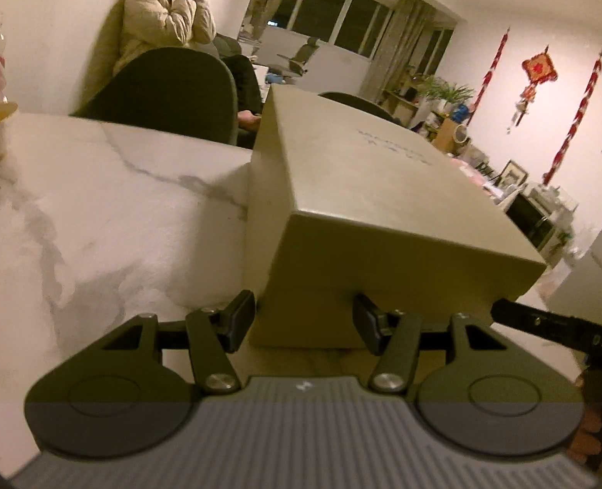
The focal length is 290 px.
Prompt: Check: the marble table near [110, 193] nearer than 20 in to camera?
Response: yep

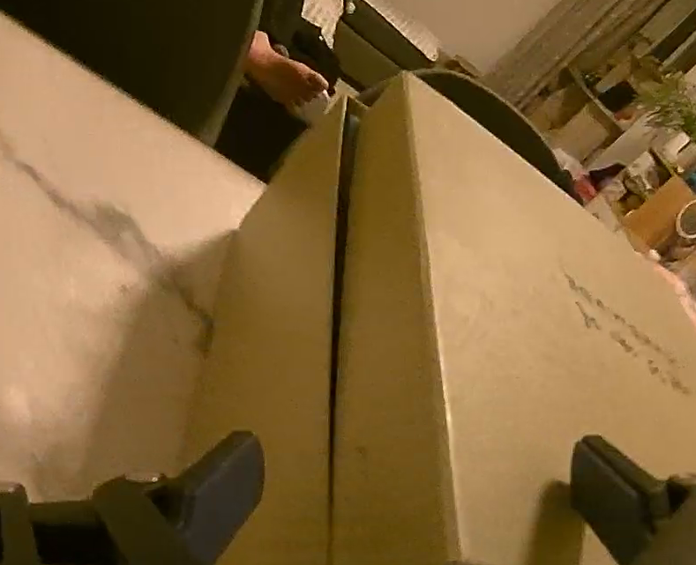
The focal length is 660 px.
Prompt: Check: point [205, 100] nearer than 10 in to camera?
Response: nope

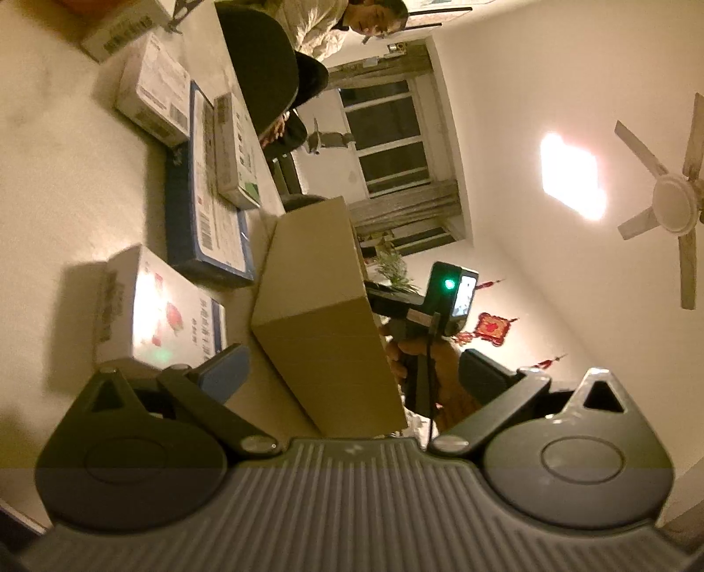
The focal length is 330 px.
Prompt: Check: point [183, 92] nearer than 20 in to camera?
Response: yep

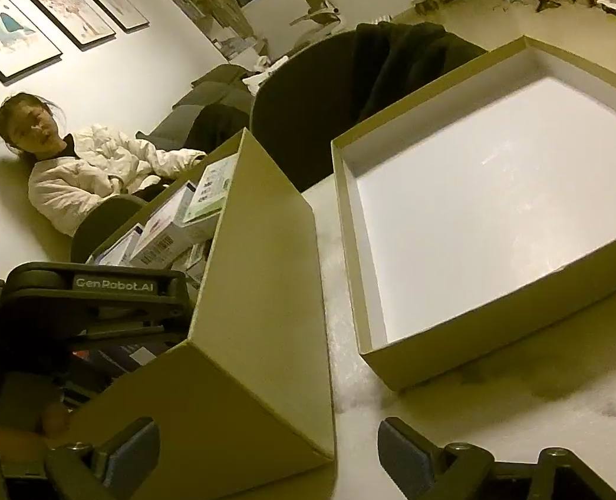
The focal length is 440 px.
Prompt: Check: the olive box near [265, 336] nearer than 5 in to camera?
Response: nope

